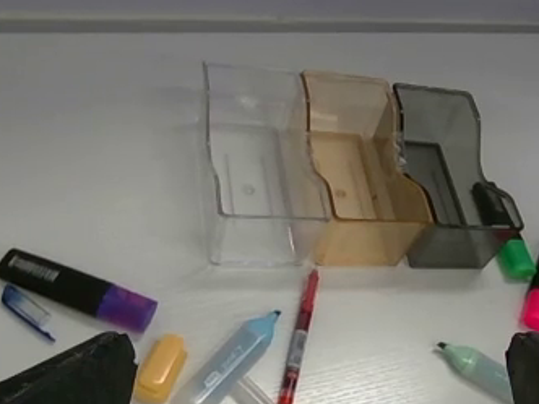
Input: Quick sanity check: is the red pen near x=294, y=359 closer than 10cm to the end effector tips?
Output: no
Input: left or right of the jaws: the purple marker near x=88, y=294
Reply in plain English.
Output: To center on the purple marker near x=88, y=294, the arm must translate left.
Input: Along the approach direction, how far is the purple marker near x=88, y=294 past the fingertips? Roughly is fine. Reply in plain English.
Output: Moving straight along its axis, the tool tip reaches the level of the purple marker near x=88, y=294 after 17cm.
